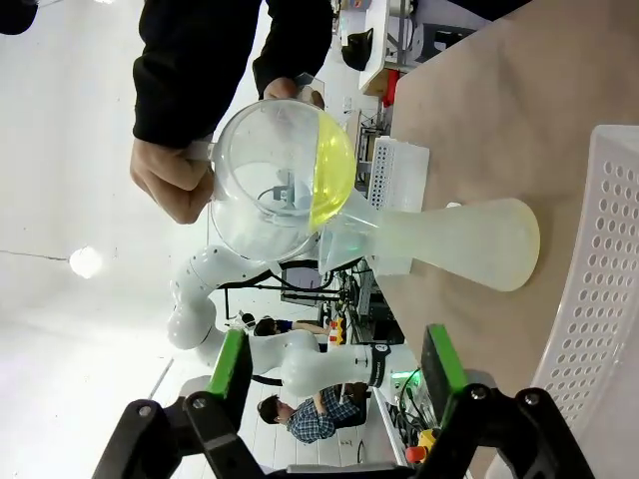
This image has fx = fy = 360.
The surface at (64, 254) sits 13.4 feet from the camera.
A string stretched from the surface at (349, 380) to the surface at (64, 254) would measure 15.6 feet.
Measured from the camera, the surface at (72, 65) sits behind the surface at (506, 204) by 9.9 feet.
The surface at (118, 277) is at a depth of 14.3 feet.
